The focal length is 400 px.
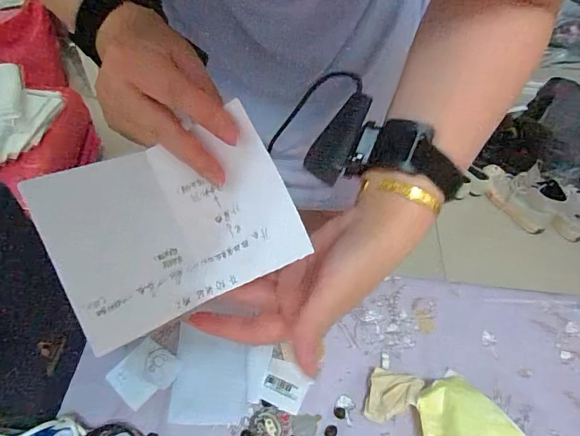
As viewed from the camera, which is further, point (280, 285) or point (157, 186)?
point (280, 285)

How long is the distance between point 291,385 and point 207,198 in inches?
9.93

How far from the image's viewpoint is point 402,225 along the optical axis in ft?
0.853

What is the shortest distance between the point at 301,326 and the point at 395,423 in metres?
0.266

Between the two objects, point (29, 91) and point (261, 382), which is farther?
point (29, 91)

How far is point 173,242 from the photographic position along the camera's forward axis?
253 mm

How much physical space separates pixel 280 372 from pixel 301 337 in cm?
23.5

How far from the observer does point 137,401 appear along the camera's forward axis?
0.411 meters

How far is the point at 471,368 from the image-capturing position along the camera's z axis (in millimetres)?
461

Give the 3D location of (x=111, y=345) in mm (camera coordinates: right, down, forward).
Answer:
(-100, 72, 223)

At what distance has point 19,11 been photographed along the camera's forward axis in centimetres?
116.5

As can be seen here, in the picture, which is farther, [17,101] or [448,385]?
[17,101]

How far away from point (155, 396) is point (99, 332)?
0.747ft

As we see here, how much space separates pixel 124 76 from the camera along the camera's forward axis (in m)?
0.242

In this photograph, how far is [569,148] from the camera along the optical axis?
4.233 feet

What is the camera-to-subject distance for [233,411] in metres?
0.409

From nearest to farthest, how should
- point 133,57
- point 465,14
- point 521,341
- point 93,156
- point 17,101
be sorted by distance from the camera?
point 133,57 → point 465,14 → point 521,341 → point 17,101 → point 93,156

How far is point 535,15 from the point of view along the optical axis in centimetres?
25.9

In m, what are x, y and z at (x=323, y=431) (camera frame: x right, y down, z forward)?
(0.034, 0.217, 0.406)

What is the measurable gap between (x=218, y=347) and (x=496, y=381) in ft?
1.037

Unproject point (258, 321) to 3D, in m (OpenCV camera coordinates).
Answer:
(-0.021, 0.068, 0.263)

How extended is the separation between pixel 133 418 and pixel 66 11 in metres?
0.380

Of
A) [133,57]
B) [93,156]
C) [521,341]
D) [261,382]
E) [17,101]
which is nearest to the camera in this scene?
[133,57]
